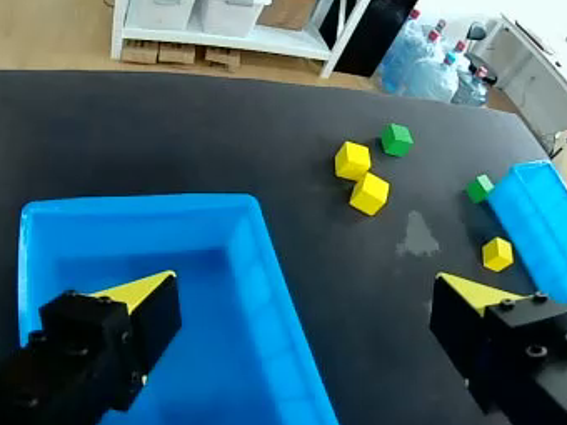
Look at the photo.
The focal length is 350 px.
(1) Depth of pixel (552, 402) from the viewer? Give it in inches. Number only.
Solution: 1.7
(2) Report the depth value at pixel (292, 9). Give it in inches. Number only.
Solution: 61.1
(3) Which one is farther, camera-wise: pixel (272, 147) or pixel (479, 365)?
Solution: pixel (272, 147)
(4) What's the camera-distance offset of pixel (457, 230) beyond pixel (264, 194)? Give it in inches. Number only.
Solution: 2.9
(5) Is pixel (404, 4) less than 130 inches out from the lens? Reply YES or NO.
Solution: YES.
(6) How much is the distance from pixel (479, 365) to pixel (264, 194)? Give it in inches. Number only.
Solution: 11.5
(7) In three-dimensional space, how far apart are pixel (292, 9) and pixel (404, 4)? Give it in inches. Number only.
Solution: 24.0
